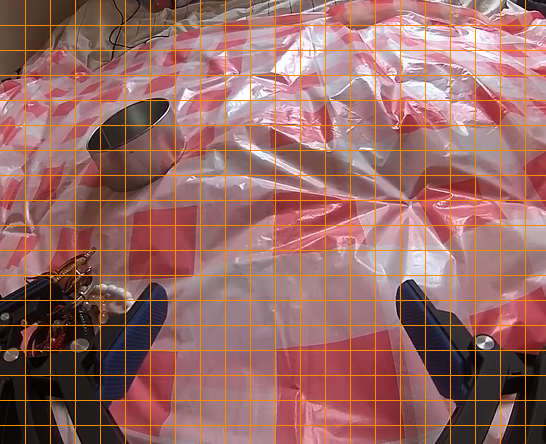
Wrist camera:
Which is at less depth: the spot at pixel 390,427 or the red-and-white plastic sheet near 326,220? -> the spot at pixel 390,427
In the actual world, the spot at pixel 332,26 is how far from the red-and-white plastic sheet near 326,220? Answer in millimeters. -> 447 millimetres
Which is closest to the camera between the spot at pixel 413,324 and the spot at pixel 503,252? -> the spot at pixel 413,324
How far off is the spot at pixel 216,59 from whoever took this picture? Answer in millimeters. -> 411 millimetres
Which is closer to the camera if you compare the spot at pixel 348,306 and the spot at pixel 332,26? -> the spot at pixel 348,306
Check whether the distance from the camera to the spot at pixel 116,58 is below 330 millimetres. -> no
